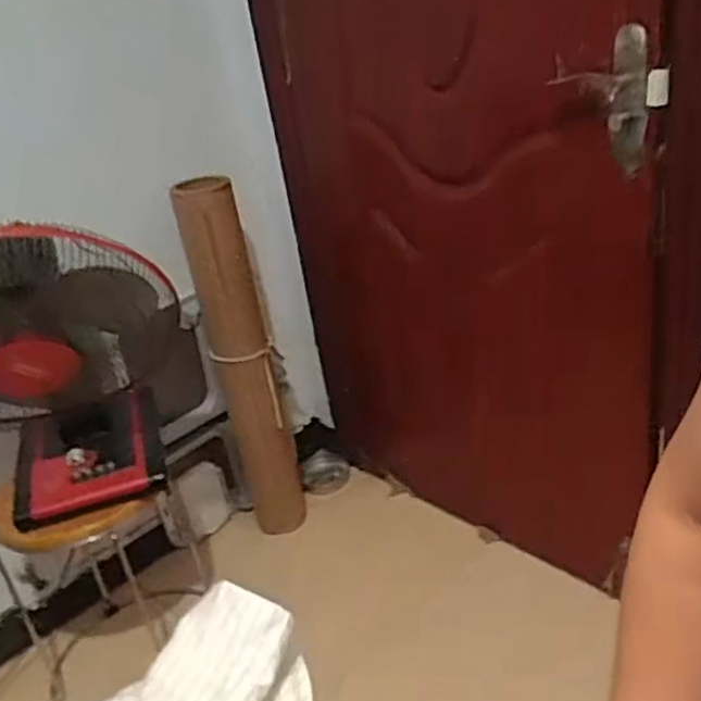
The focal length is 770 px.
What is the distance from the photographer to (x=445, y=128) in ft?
4.505

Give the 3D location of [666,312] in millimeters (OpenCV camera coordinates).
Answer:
(623, -75, 1472)

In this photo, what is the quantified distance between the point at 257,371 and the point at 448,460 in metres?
0.500

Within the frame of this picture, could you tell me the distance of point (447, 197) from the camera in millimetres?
1410

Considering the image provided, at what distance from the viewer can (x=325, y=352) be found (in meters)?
2.179

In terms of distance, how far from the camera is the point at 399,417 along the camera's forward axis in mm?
1901

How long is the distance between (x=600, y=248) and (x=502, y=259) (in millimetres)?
198

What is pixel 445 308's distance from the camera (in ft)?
5.437

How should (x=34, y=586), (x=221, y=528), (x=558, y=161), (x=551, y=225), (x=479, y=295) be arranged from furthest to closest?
(x=221, y=528), (x=34, y=586), (x=479, y=295), (x=551, y=225), (x=558, y=161)

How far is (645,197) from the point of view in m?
1.229

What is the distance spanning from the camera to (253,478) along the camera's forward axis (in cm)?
205.4

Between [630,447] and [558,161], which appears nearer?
[558,161]

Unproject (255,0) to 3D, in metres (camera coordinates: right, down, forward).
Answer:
(-0.221, -0.829, 1.853)

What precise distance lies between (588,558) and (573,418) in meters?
0.339

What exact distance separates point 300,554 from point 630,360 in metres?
0.964

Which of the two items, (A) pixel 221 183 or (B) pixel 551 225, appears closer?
(B) pixel 551 225

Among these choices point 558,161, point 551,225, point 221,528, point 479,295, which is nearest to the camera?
point 558,161

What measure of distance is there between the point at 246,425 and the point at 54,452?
1.734 ft

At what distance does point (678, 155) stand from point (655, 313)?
394 millimetres

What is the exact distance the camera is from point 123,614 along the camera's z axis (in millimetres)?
1856

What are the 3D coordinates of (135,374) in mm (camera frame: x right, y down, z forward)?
(-467, 52, 1736)

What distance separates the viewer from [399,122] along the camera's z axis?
142.1 centimetres

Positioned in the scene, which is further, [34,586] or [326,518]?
[326,518]
